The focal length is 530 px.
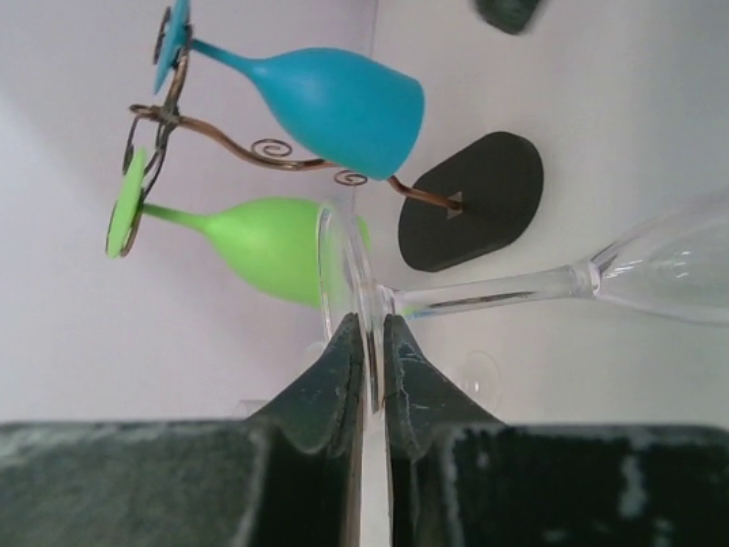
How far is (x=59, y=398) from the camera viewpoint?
2.149 feet

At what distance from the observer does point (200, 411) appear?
29.54 inches

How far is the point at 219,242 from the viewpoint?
1.230ft

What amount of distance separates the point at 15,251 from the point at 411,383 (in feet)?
2.264

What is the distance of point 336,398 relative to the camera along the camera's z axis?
8.8cm

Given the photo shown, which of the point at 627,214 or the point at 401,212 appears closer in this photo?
the point at 627,214

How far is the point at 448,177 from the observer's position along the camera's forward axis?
59.7 cm

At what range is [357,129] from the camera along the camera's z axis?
356mm

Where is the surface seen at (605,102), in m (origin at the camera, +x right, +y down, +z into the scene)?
(0.207, -0.146, 0.441)

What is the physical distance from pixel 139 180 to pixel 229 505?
32.9 centimetres

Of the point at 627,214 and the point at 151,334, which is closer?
the point at 627,214

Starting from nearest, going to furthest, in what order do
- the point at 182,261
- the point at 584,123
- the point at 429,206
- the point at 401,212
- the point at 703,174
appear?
the point at 703,174 → the point at 584,123 → the point at 429,206 → the point at 401,212 → the point at 182,261

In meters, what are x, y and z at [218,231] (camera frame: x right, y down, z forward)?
(-0.101, -0.029, 0.371)

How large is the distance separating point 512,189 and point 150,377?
1.701ft

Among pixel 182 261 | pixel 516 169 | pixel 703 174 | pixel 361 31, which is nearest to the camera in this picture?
pixel 703 174

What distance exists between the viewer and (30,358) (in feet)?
2.105

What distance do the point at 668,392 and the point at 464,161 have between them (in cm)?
31.5

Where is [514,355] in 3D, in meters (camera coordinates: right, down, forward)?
(0.140, 0.077, 0.491)

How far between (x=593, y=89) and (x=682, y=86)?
0.083m

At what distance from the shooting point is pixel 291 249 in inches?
14.87

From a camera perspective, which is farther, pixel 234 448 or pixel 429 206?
pixel 429 206

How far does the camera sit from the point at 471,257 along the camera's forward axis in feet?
1.839

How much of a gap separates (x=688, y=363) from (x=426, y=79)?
19.46 inches
